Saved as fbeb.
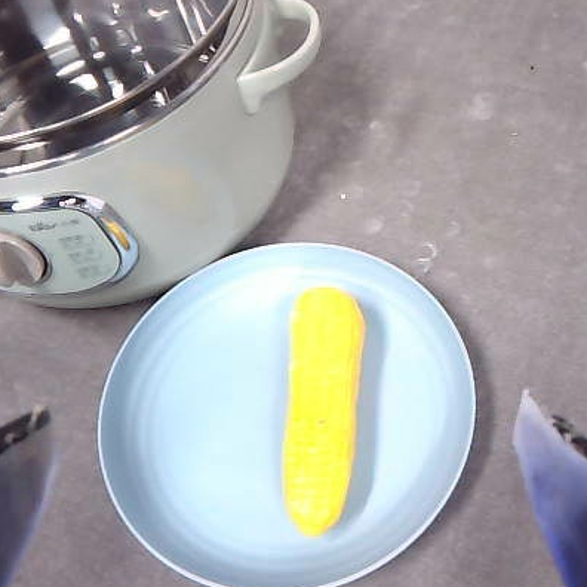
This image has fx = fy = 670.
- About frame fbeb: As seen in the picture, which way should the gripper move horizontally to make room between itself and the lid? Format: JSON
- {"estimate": "right"}
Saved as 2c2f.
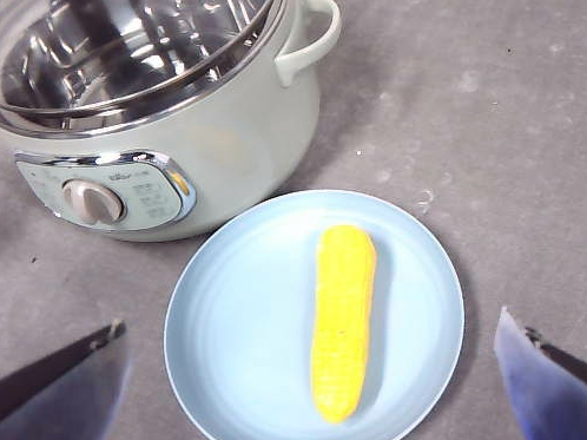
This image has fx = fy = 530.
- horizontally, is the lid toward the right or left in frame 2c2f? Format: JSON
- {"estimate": "left"}
